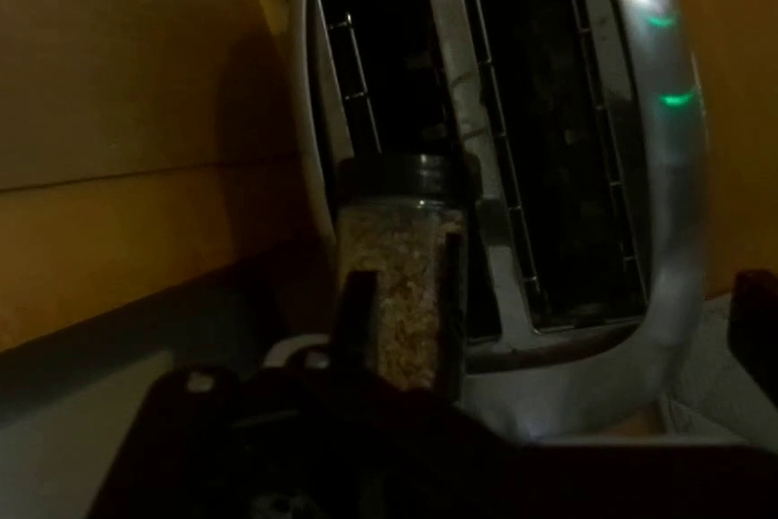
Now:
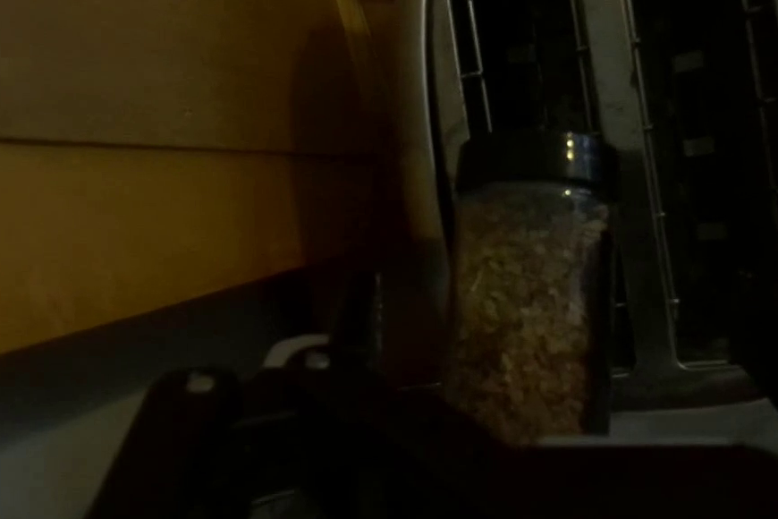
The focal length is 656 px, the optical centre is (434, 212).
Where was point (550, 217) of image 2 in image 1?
[411, 222]
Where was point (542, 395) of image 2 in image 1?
[403, 367]
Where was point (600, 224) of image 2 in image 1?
[453, 225]
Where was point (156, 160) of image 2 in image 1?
[85, 191]
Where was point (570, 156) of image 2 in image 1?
[423, 173]
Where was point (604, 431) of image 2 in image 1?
[456, 394]
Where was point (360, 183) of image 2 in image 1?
[293, 179]
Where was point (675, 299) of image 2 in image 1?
[534, 277]
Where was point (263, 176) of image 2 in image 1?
[190, 188]
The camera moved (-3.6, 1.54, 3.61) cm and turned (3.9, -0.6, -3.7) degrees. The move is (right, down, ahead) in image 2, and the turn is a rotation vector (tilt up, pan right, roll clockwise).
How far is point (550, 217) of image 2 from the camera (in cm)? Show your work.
Same point in image 1: (411, 222)
Lens distortion: small
Corrected for the turn = (411, 222) rotated by (-3.9, 0.6, 3.7) degrees = (416, 265)
Shift in x = 416 - 550 = -134 px
Pixels from centre = 416 - 434 = -18 px
Depth = (focal length * move right - pixels from centre * move ahead) / shift = (656 * (-3.6) - (-18) * 3.61) / (-134) = (-2361.6 - (-64.98)) / (-134) = -2296.62 / (-134) = 17.1 cm
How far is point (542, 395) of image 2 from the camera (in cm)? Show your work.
Same point in image 1: (403, 367)
Lens distortion: small
Corrected for the turn = (403, 367) rotated by (-3.9, 0.6, 3.7) degrees = (398, 413)
Shift in x = 398 - 542 = -144 px
Pixels from centre = 398 - 434 = -36 px
Depth = (focal length * move right - pixels from centre * move ahead) / shift = (656 * (-3.6) - (-36) * 3.61) / (-144) = (-2361.6 - (-129.96)) / (-144) = -2231.64 / (-144) = 15.5 cm
